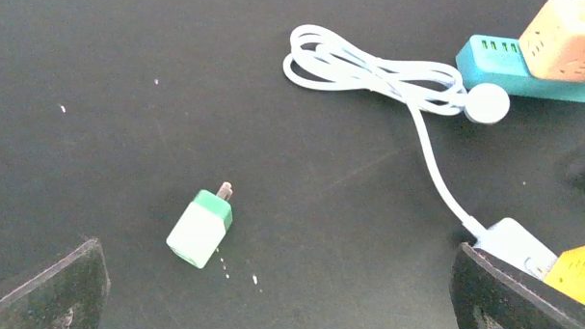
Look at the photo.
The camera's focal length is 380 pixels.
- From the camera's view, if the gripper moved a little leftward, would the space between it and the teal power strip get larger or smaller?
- larger
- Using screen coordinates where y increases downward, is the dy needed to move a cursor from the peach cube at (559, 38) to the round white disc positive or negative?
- positive
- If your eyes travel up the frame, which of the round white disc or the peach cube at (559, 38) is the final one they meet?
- the peach cube
